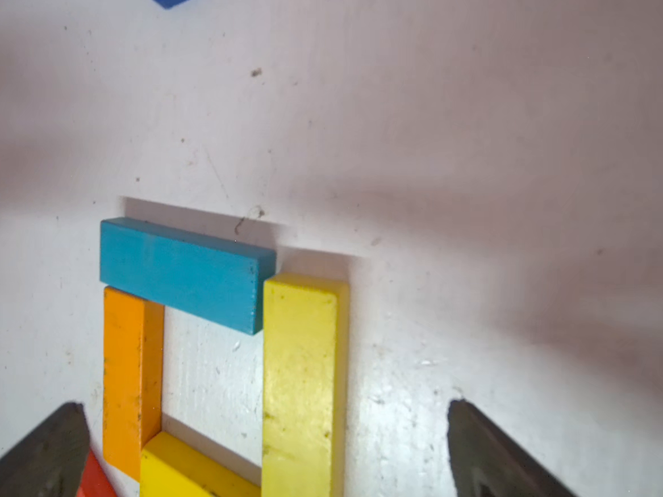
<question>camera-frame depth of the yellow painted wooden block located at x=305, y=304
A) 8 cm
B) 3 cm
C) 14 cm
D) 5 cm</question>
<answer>C</answer>
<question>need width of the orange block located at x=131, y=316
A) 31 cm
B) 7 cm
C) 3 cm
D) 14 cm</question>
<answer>C</answer>
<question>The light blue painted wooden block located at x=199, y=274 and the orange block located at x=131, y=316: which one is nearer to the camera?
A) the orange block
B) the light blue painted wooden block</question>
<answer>B</answer>
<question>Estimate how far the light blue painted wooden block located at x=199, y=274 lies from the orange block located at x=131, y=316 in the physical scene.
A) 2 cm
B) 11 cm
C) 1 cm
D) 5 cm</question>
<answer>D</answer>
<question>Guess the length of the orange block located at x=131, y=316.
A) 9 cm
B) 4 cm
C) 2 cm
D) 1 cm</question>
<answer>A</answer>
